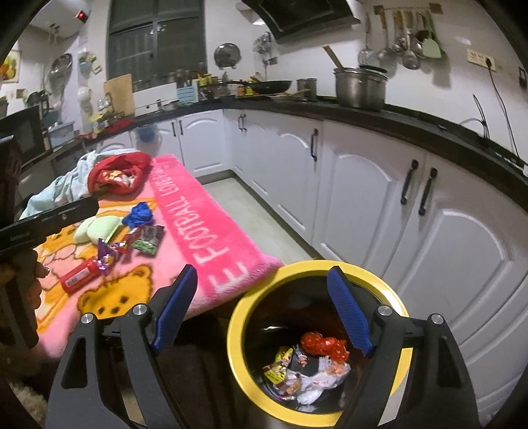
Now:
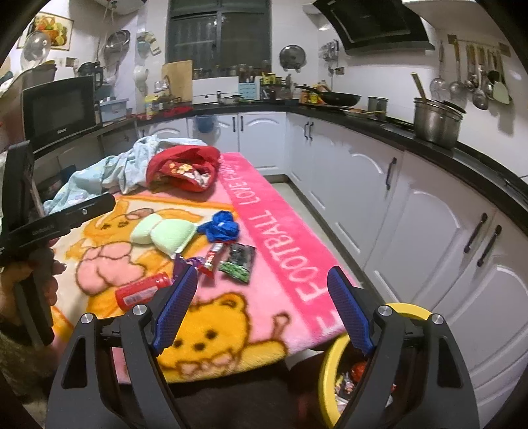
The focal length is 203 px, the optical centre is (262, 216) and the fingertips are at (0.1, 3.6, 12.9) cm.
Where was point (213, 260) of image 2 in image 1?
[127, 240]
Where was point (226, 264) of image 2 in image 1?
[137, 242]
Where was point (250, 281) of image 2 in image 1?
[157, 253]
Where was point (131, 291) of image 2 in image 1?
[70, 275]
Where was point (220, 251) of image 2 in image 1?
[135, 234]
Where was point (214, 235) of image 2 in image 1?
[134, 223]
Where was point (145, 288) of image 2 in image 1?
[79, 271]
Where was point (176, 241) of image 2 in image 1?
[104, 233]
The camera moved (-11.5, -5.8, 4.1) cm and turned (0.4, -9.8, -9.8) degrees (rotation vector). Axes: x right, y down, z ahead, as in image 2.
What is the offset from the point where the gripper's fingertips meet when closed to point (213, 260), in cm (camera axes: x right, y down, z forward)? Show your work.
In image 1: (127, 240)
Lens distortion: too large to triangulate
Estimated depth ≈ 29.8 cm
Right of the camera ≈ -7.5 cm
Down from the camera ≈ 6.6 cm
From the fingertips = (right, down, depth) − fingertips = (-7.5, 6.6, 29.8) − (0.1, 3.6, 12.9) = (-7.6, 3.0, 16.9) cm
Is that point where the fingertips would close? no
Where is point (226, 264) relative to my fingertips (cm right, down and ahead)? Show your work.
In image 1: (137, 242)
Lens distortion: too large to triangulate
Estimated depth ≈ 29.6 cm
Right of the camera ≈ -5.4 cm
Down from the camera ≈ 7.2 cm
From the fingertips = (right, down, depth) − fingertips = (-5.4, 7.2, 29.6) − (0.1, 3.6, 12.9) = (-5.5, 3.6, 16.7) cm
Is that point where the fingertips would close? no
